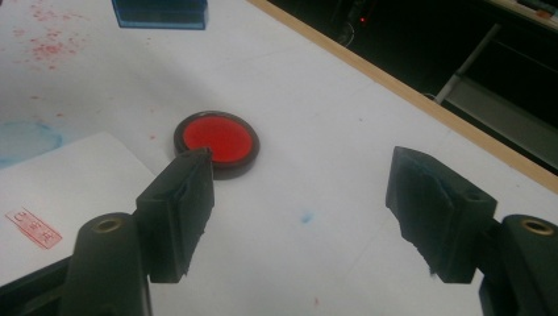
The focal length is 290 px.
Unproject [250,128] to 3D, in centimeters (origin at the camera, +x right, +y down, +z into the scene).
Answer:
(-2.4, -2.6, 25.0)

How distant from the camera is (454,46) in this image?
138.1 cm

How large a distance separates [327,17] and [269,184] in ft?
5.413

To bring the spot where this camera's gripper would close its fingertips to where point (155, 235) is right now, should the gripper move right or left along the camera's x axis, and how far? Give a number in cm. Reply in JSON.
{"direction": "left", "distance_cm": 3.8}

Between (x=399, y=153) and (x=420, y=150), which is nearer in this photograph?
(x=399, y=153)

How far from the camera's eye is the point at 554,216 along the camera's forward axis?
0.295 meters

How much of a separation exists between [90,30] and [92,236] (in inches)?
13.51

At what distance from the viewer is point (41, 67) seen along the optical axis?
0.254 m

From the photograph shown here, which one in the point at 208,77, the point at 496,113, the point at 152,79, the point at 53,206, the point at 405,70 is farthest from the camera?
the point at 405,70

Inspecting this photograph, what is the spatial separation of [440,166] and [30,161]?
238 mm

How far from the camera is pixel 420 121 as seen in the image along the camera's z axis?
364 millimetres

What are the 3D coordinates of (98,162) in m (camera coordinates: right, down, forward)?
(-0.128, 0.003, 0.203)

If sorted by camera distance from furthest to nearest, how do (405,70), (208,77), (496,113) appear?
1. (405,70)
2. (496,113)
3. (208,77)

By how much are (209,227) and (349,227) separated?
0.105 m

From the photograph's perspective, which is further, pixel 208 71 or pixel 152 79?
pixel 208 71

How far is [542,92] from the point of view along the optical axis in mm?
1218

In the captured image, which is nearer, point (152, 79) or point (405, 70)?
point (152, 79)

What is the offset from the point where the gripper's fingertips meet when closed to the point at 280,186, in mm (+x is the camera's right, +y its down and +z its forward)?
(-7, 16, 119)

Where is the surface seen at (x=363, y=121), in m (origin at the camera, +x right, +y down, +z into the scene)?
(0.098, -0.041, 0.329)

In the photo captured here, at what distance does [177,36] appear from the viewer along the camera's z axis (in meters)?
0.356

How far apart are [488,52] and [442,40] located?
0.698 feet

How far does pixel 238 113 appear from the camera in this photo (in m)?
0.281

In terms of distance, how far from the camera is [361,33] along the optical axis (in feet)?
5.721

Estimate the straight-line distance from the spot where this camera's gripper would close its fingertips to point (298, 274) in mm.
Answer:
99

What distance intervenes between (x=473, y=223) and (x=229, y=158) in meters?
0.175

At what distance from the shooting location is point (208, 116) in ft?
0.815

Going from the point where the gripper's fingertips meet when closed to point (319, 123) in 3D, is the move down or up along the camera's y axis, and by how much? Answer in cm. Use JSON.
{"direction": "up", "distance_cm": 4.3}
